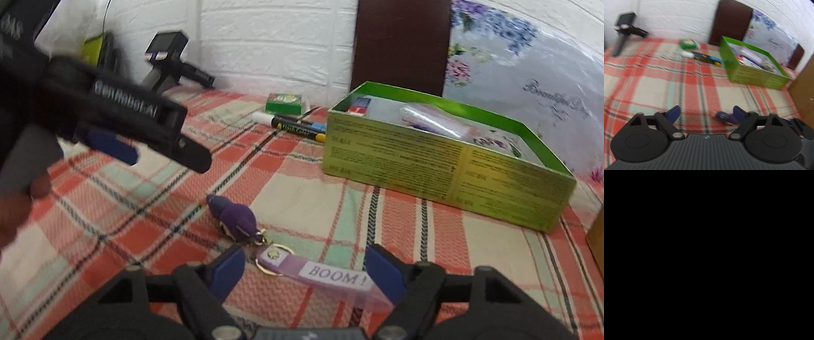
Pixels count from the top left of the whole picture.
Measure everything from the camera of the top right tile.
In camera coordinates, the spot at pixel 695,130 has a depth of 0.16 meters.
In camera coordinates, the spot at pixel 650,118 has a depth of 0.08 meters.
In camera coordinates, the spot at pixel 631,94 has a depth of 0.17 meters.
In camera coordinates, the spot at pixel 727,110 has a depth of 0.21 meters.
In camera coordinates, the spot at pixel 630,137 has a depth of 0.04 meters.
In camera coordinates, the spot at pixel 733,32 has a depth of 0.41 meters.
